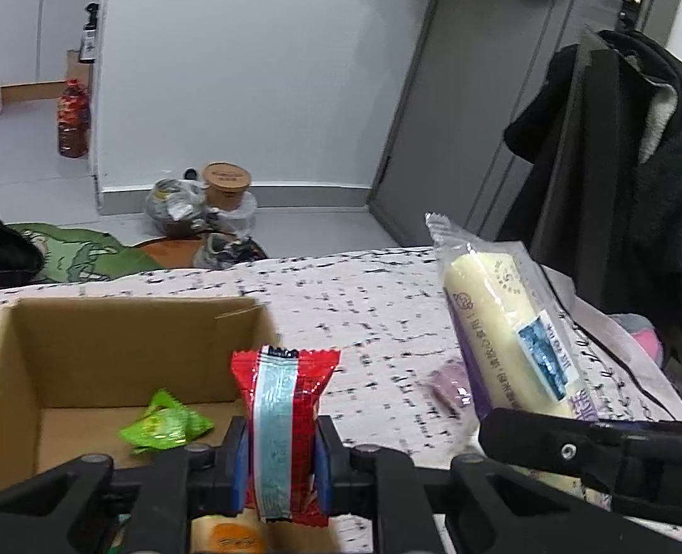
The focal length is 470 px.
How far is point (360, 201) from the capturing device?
1.656 m

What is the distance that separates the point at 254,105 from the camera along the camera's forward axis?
129.2cm

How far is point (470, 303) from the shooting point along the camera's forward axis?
150mm

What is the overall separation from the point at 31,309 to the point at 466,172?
1.226 m

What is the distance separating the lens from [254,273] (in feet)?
1.444

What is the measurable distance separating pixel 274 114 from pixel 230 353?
1.186 metres

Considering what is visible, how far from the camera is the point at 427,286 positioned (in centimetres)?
48.5

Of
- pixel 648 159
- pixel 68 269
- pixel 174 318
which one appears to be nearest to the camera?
pixel 174 318

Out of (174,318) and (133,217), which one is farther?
(133,217)

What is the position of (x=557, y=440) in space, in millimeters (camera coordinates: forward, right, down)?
(108, 58, 41)

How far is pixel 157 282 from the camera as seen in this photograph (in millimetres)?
396

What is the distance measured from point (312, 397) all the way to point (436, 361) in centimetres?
29.3

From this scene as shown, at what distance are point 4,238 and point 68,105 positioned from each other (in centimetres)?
70.6

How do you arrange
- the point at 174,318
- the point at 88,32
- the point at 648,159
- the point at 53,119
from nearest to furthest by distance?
1. the point at 174,318
2. the point at 648,159
3. the point at 88,32
4. the point at 53,119

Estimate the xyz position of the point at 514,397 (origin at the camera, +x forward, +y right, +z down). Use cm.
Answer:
(14.0, 5.7, 3.7)

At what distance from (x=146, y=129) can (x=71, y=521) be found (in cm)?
132.0

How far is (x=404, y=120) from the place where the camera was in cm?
148.8

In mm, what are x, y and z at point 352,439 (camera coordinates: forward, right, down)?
(322, 10, 116)

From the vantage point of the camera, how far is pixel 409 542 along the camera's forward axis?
0.063 metres

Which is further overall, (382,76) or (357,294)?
(382,76)

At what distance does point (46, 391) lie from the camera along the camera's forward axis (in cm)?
25.3

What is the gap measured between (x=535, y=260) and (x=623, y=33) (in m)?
0.402

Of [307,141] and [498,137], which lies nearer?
[498,137]
